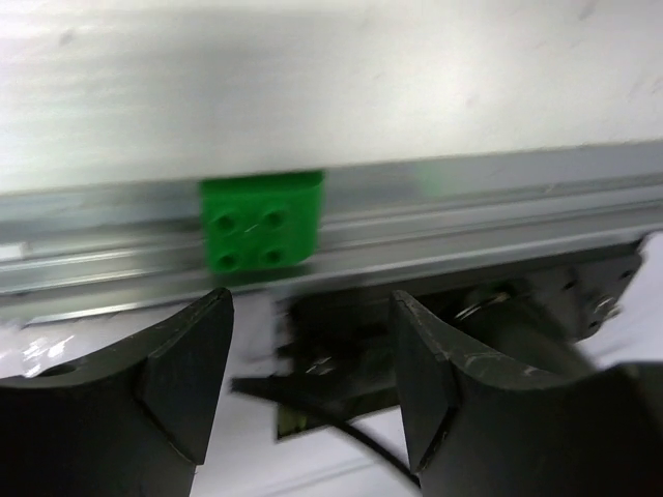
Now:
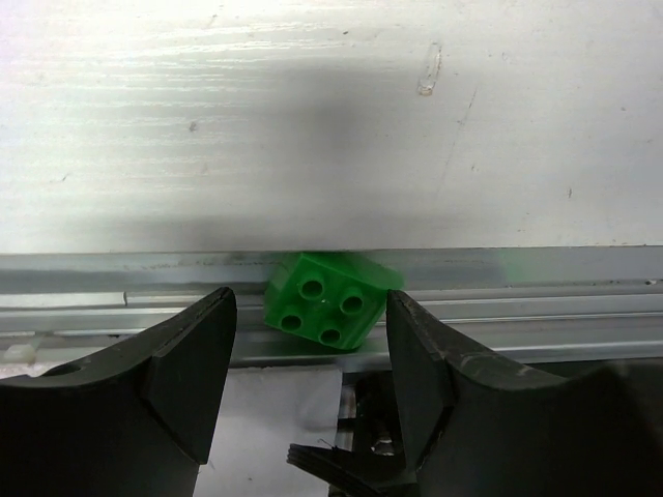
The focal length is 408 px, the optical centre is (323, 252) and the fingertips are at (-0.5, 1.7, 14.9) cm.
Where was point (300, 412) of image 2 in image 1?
[237, 345]
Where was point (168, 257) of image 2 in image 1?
[71, 197]
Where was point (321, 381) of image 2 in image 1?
[253, 312]
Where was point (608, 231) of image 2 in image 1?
[509, 137]
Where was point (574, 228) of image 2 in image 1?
[478, 136]
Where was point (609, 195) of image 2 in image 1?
[508, 101]
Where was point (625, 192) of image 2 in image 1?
[521, 97]
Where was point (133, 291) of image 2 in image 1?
[36, 241]
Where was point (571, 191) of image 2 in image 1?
[472, 98]
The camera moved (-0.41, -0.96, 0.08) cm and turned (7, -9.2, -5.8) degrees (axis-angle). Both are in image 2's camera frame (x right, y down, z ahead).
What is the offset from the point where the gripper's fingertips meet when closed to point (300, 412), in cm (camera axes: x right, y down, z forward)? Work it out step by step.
Match in image 1: (237, 345)
Lens distortion: small
With the camera's turn undone = (237, 345) rotated by (-7, 9.2, 5.8) degrees = (290, 390)
Parallax in y = 390 − 412 = -22 px
Pixels from centre = 390 − 252 = 138 px
Depth = (focal length × move down − pixels from centre × move ahead) / parallax = (408 × (-0.96) − 138 × 0.08) / (-22) = (-391.68 − 11.04) / (-22) = -402.72 / (-22) = 18.3 cm
Right of the camera = (x − centre x) × depth / focal length = (300 − 323) × 18.3 / 408 = -1.0 cm
Down from the camera = (y − centre y) × depth / focal length = (412 − 252) × 18.3 / 408 = 7.2 cm
Offset = (right, down, depth) − fingertips = (-1.0, 7.2, 18.3) − (-0.5, 1.7, 14.9) = (-0.5, 5.5, 3.4) cm
Between the fingers? no
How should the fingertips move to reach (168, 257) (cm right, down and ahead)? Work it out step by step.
Match in image 1: (71, 197)
Lens distortion: small
With the camera's turn undone = (71, 197) rotated by (-7, 9.2, 5.8) degrees = (160, 230)
Parallax in y = 230 − 257 = -27 px
Pixels from centre = 230 − 252 = -22 px
Depth = (focal length × move down − pixels from centre × move ahead) / parallax = (408 × (-0.96) − (-22) × 0.08) / (-27) = (-391.68 − (-1.76)) / (-27) = -389.92 / (-27) = 14.4 cm
Right of the camera = (x − centre x) × depth / focal length = (168 − 323) × 14.4 / 408 = -5.5 cm
Down from the camera = (y − centre y) × depth / focal length = (257 − 252) × 14.4 / 408 = 0.2 cm
Offset = (right, down, depth) − fingertips = (-5.5, 0.2, 14.4) − (-0.5, 1.7, 14.9) = (-5.0, -1.5, -0.5) cm
Between the fingers? maybe
